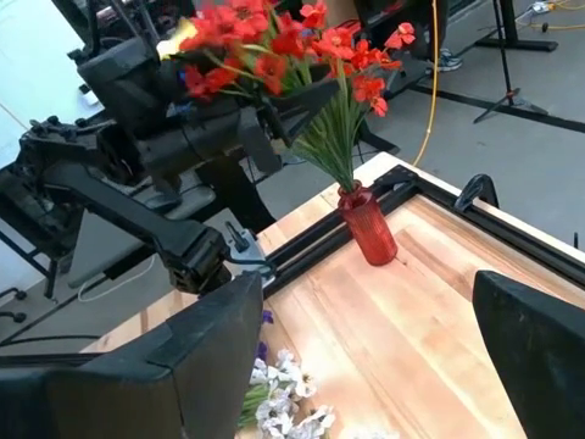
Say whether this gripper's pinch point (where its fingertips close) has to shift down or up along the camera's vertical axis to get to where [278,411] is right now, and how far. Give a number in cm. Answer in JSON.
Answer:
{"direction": "down", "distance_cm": 19.8}

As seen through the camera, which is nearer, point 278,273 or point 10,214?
point 278,273

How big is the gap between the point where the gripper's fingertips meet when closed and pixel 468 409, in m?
0.346

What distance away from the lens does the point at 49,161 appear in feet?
1.853

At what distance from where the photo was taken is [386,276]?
1.818ft

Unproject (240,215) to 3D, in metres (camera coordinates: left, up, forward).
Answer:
(0.117, 0.010, 0.942)

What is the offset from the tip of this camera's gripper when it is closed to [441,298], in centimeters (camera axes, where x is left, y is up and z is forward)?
(-16.5, -8.1, 37.4)

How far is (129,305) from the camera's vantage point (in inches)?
98.02

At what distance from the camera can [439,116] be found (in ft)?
8.430

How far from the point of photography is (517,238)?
47.8 cm

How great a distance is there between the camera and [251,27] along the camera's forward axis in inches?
13.67

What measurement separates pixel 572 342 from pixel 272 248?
685 millimetres

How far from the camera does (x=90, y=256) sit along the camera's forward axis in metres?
0.935

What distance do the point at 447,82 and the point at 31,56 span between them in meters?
2.781

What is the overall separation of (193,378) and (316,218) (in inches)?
26.95

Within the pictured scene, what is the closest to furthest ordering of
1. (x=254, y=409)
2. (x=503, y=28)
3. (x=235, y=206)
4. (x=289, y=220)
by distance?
(x=254, y=409)
(x=289, y=220)
(x=235, y=206)
(x=503, y=28)

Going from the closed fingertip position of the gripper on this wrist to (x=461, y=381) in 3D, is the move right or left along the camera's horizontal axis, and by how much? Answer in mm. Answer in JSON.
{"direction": "right", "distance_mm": 153}

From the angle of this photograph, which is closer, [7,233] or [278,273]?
[278,273]

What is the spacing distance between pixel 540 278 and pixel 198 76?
0.430 metres

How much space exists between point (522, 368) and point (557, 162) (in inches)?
81.55

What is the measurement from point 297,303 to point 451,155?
1878mm

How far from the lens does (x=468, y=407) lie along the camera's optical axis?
14.59 inches

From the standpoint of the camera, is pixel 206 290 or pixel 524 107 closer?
pixel 206 290

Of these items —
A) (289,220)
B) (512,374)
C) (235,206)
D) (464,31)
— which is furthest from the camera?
(464,31)

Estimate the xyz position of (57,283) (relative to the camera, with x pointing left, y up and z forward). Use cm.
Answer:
(175.6, -48.3, 318.5)

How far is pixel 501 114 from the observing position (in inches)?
88.11

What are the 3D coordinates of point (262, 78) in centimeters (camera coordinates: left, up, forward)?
(2.6, 13.0, 37.0)
